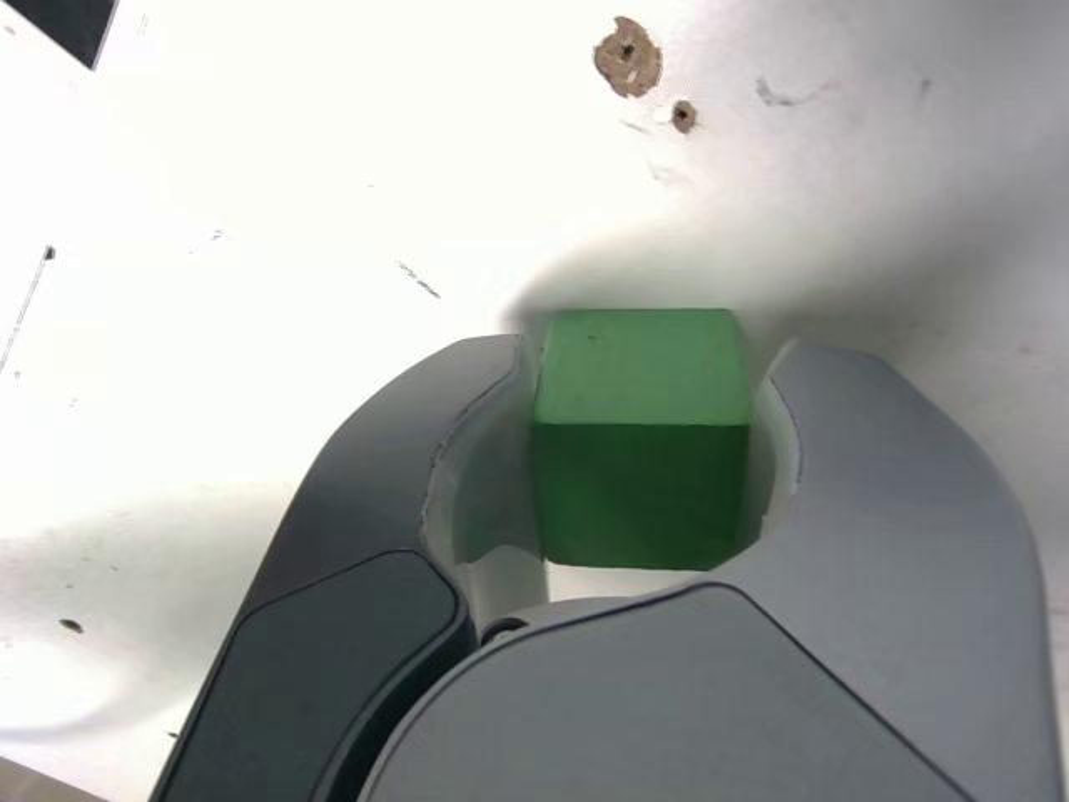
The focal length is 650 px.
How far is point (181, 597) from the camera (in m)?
0.255
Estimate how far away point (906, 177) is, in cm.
11.9
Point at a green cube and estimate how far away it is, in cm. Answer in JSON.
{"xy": [640, 435], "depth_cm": 11.0}
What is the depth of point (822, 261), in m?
0.131
